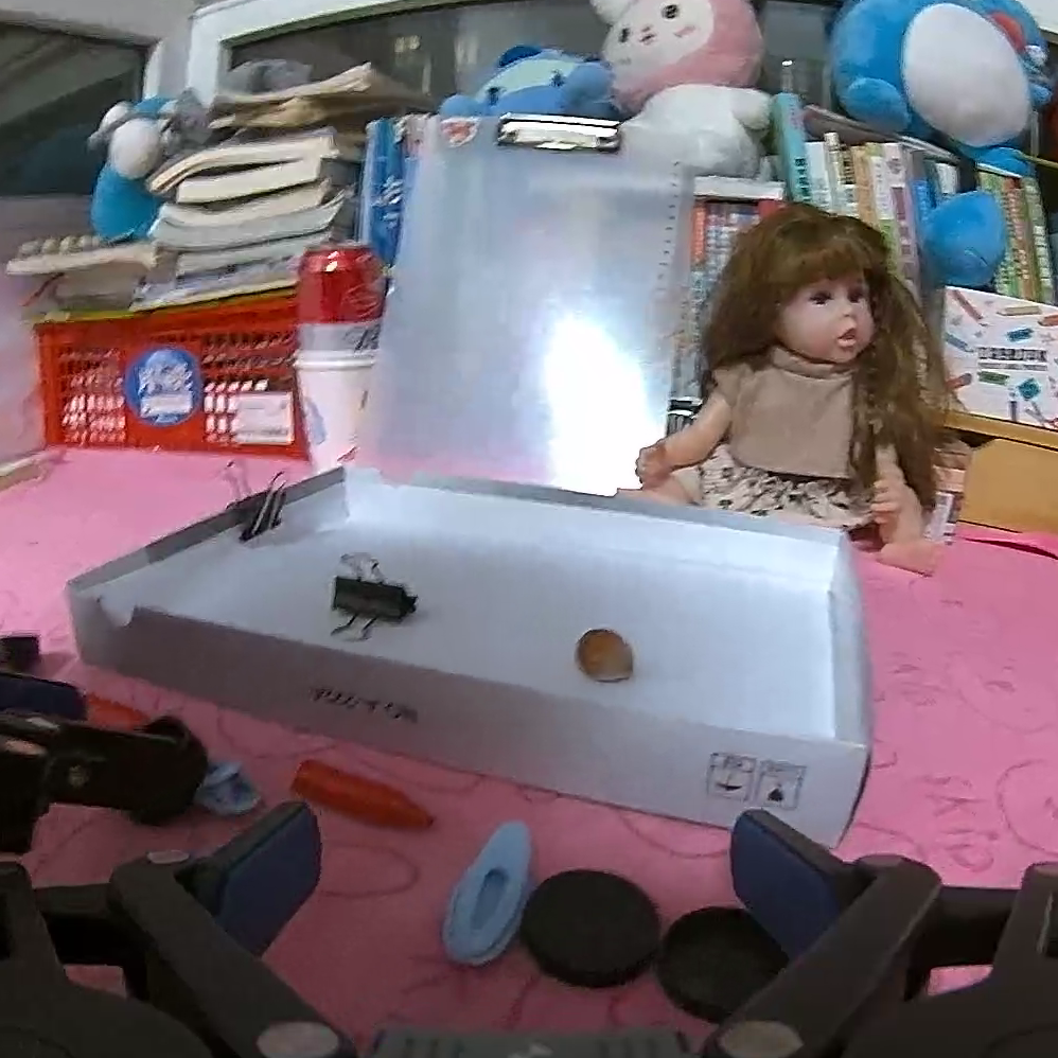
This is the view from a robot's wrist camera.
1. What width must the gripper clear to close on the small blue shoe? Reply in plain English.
The estimated width of the small blue shoe is 17mm.
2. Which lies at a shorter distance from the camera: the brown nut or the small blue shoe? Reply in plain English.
Of the brown nut and the small blue shoe, nearest the camera position is the small blue shoe.
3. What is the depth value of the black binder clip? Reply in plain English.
The z-distance from the camera to the black binder clip is 340mm.
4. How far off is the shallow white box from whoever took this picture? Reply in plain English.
The photo places the shallow white box at a depth of 233mm.
